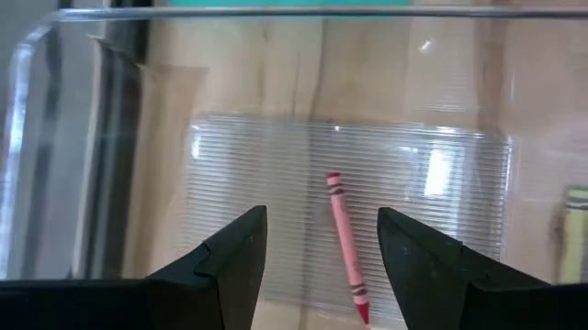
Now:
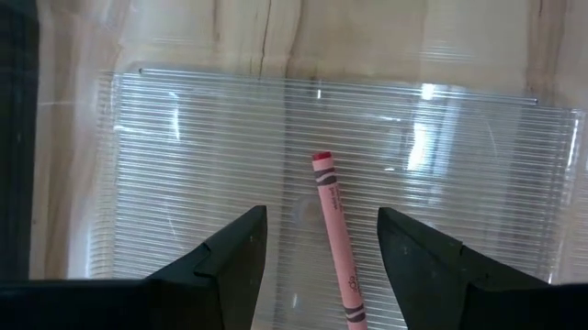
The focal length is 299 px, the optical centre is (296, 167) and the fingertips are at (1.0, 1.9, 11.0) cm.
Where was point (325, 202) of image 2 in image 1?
[335, 207]
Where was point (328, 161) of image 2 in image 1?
[337, 179]
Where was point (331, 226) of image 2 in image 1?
[339, 225]
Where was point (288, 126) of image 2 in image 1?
[311, 155]
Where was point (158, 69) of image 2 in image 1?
[220, 116]
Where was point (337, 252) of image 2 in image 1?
[346, 243]
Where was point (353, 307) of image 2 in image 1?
[356, 284]
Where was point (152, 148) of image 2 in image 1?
[215, 170]
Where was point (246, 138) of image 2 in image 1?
[281, 163]
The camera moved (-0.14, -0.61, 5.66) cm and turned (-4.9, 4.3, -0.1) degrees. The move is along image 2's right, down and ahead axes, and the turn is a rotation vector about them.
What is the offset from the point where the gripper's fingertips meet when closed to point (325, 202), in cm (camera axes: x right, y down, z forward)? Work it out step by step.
In image 1: (335, 207)
Lens distortion: small
With the camera's turn undone = (335, 207) rotated by (4.9, -4.3, 0.1) degrees = (312, 181)
Disparity in y = 181 - 202 = -21 px
Pixels from centre = 181 - 167 = 14 px
Depth = (focal length * move down - pixels from centre * move ahead) / disparity = (299 * (-0.61) - 14 * 5.66) / (-21) = (-182.39 - 79.24) / (-21) = -261.63 / (-21) = 12.5 cm
Right of the camera = (x - centre x) * depth / focal length = (325 - 296) * 12.5 / 299 = 1.2 cm
Down from the camera = (y - centre y) * depth / focal length = (202 - 167) * 12.5 / 299 = 1.5 cm
Offset = (right, down, depth) - fingertips = (1.2, 1.5, 12.5) - (1.0, 1.9, 11.0) = (0.2, -0.4, 1.5) cm
Would closing now pinch that exact spot? no
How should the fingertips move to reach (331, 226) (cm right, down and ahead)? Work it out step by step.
In image 1: (339, 225)
Lens distortion: small
With the camera's turn undone = (339, 225) rotated by (4.9, -4.3, 0.1) degrees = (316, 199)
Disparity in y = 199 - 226 = -27 px
Pixels from centre = 199 - 167 = 32 px
Depth = (focal length * move down - pixels from centre * move ahead) / disparity = (299 * (-0.61) - 32 * 5.66) / (-27) = (-182.39 - 181.12) / (-27) = -363.51 / (-27) = 13.5 cm
Right of the camera = (x - centre x) * depth / focal length = (331 - 296) * 13.5 / 299 = 1.6 cm
Down from the camera = (y - centre y) * depth / focal length = (226 - 167) * 13.5 / 299 = 2.7 cm
Offset = (right, down, depth) - fingertips = (1.6, 2.7, 13.5) - (1.0, 1.9, 11.0) = (0.6, 0.8, 2.5) cm
Would closing now pinch that exact spot? no
